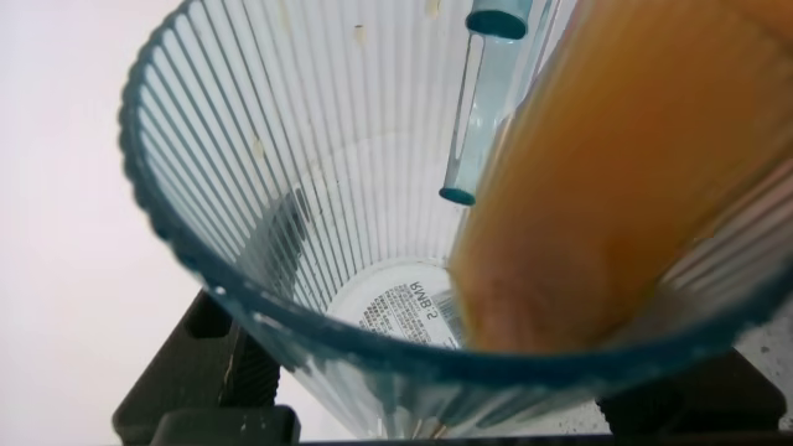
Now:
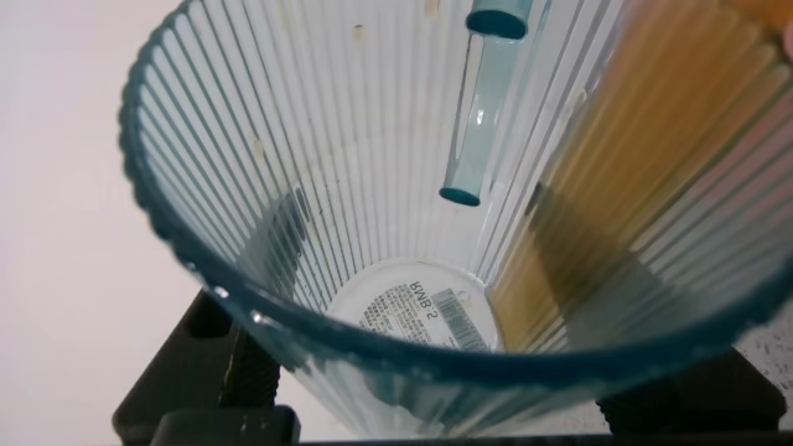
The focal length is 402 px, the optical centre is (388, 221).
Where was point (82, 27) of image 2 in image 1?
out of view
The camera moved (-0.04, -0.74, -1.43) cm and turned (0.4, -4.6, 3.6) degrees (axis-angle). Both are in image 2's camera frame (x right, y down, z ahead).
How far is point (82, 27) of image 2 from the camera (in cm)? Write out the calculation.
In image 1: out of view, so can't triangulate
Depth by eye ~ 32.5 cm
